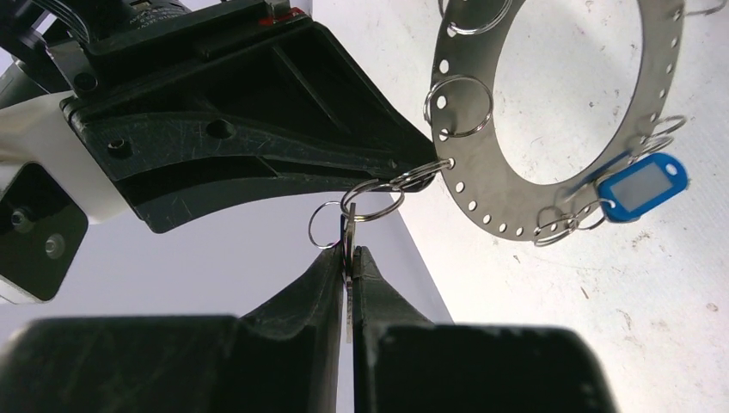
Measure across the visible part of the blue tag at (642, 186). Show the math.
Real size ≈ 2.2 cm
Edge pixels: (631, 165), (653, 207)
Size in pixels = sqrt((653 - 631)^2 + (207 - 165)^2) = 47 px
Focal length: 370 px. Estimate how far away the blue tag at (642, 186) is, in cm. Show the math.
Distance = focal length * real size / size in pixels = 370 * 2.2 / 47 = 17.3 cm
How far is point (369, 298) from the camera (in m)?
0.090
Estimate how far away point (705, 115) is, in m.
0.222
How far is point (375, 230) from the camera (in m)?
0.782
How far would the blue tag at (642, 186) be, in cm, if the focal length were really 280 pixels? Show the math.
Distance = focal length * real size / size in pixels = 280 * 2.2 / 47 = 13.1 cm
